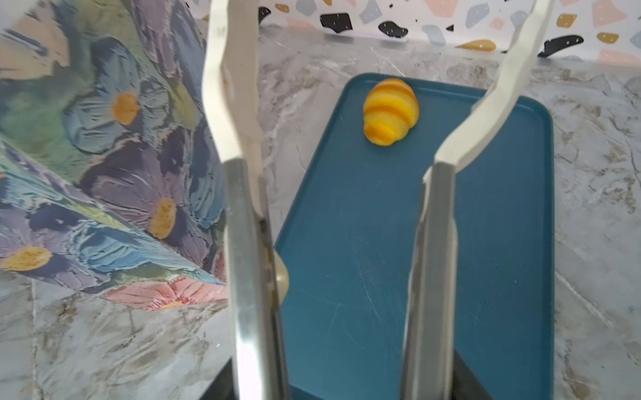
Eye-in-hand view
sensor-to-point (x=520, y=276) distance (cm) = 29
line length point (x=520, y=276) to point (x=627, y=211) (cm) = 14
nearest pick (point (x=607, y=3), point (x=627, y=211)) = point (x=627, y=211)
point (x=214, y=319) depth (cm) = 34
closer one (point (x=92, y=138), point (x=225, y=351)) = point (x=92, y=138)
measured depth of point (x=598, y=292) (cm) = 28
